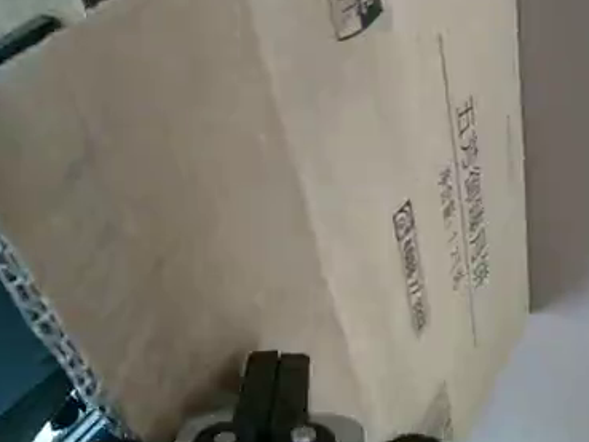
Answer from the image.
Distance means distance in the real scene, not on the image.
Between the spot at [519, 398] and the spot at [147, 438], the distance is 0.445 metres.
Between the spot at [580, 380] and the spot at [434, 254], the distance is 0.260 metres.
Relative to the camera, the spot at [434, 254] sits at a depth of 0.276 metres.
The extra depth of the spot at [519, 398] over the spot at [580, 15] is 0.209 metres.
